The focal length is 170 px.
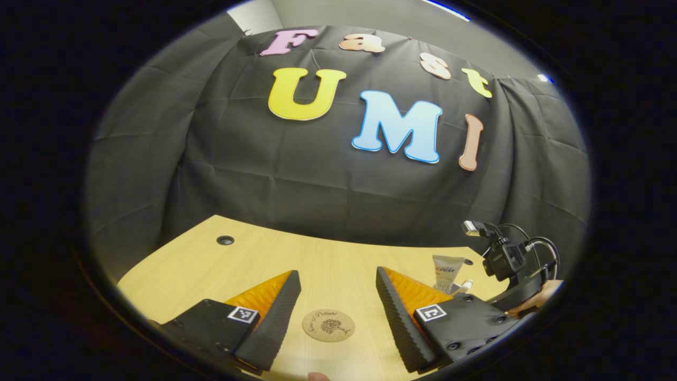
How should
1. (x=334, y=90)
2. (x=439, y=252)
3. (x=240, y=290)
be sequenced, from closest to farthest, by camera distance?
(x=240, y=290), (x=439, y=252), (x=334, y=90)

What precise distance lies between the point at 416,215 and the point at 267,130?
0.84 metres

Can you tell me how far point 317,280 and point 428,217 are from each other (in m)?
0.64

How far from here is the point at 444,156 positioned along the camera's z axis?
0.71 meters

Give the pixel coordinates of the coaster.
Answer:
(328, 325)

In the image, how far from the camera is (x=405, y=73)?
652 millimetres

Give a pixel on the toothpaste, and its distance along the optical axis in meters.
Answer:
(448, 270), 0.219 meters

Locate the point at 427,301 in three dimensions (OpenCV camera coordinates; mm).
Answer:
(56, 79, 73)

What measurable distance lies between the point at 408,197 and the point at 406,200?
0.061ft

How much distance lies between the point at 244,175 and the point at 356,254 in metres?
0.62

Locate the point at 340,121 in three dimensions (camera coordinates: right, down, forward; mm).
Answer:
(8, -351, 706)

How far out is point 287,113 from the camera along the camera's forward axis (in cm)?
69.6

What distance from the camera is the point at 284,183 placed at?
725mm

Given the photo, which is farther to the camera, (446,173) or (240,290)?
(446,173)

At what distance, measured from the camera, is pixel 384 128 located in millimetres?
710

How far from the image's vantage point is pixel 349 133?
2.344 ft

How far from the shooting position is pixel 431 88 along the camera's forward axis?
66.0 centimetres

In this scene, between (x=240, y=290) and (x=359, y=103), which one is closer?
(x=240, y=290)

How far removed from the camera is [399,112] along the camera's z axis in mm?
695
